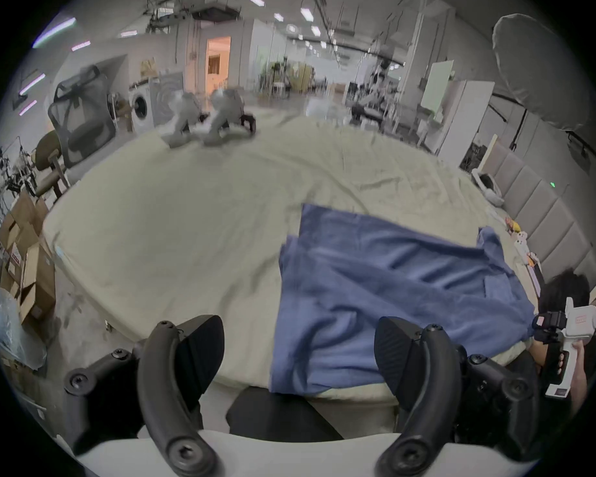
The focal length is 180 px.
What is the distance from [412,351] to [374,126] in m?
3.743

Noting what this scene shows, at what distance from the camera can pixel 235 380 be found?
0.139 metres

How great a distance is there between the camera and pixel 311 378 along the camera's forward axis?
151 mm

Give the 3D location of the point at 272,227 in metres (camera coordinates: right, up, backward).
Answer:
(-0.039, 0.016, -0.278)

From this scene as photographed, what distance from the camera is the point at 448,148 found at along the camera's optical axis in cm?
225.2

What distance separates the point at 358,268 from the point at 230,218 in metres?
0.206

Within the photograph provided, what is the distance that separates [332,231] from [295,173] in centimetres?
18.6

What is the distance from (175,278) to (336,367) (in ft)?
0.708

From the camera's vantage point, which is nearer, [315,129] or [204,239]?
[204,239]

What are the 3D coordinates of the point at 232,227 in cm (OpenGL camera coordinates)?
(-10.0, 1.7, -26.8)

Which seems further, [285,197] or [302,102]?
[302,102]

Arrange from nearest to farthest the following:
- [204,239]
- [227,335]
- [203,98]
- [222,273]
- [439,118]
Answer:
[227,335], [222,273], [204,239], [439,118], [203,98]

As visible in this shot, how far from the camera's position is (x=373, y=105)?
319.3 centimetres

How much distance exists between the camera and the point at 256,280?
21.8 centimetres

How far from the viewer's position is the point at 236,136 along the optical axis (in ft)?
1.738

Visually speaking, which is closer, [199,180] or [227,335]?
[227,335]

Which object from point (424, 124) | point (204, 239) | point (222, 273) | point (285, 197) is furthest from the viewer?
point (424, 124)

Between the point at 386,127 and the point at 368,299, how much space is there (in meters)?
4.632

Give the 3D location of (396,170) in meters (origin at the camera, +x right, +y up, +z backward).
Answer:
(0.327, 0.226, -0.528)

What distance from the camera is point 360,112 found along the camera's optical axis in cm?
316.6

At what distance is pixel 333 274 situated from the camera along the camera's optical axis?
22.8 cm

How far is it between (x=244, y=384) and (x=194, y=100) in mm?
730

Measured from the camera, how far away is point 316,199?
0.341m
